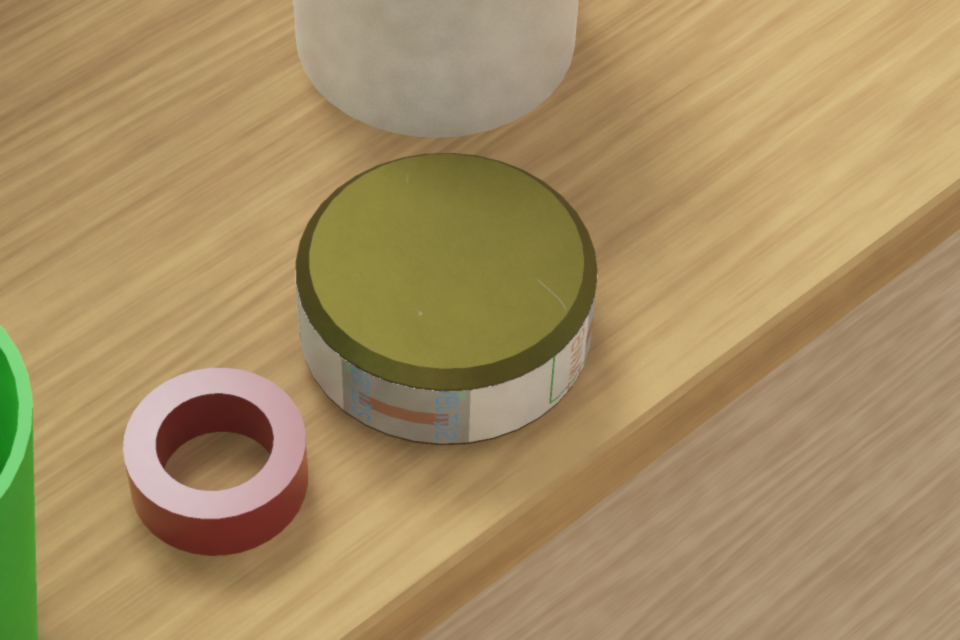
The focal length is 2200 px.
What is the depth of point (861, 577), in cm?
144.2
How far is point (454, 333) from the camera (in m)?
0.598
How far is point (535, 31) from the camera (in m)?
0.667
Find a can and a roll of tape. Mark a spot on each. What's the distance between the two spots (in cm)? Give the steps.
Can: pixel (445, 298), depth ≈ 60.6 cm
Roll of tape: pixel (206, 413), depth ≈ 61.1 cm
Offset across the image ≈ 7.4 cm
Depth offset = 61.1 - 60.6 = 0.5 cm
Total distance = √(offset across the image² + depth offset²) = √(7.4² + 0.5²) = 7.4 cm
